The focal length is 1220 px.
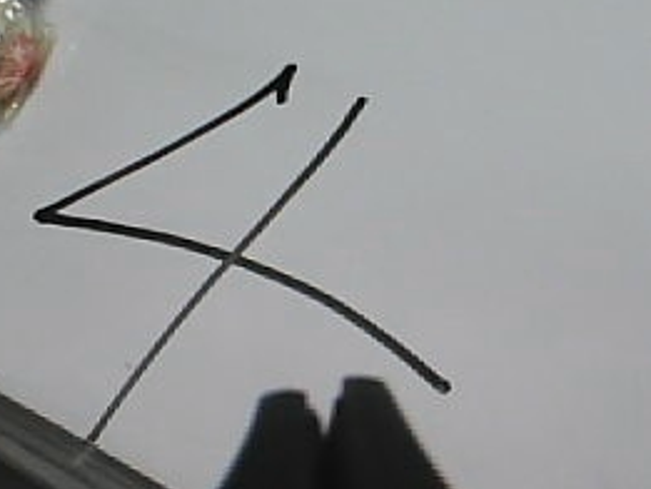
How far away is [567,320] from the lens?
355mm

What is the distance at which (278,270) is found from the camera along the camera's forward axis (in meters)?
0.398

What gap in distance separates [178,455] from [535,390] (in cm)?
11.3

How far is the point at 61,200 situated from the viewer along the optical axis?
443 mm

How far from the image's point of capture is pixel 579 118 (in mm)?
377

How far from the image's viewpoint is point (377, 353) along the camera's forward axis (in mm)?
374

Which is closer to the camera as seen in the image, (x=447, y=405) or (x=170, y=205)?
(x=447, y=405)

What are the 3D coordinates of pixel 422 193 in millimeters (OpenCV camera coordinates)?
(31, -16, 389)

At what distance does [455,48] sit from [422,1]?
24mm

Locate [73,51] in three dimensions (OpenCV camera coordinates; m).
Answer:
(-0.098, -0.075, 0.470)

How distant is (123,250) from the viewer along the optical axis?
0.425 metres

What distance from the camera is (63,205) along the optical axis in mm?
442

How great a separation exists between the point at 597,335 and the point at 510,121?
0.250 ft

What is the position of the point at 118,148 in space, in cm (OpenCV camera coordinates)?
(-7.5, -3.5, 44.3)

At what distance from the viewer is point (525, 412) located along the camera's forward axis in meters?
0.350

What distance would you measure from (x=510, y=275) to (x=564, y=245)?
0.019 meters

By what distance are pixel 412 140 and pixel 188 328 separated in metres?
0.096

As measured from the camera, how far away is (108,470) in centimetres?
39.2

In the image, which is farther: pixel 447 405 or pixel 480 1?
pixel 480 1
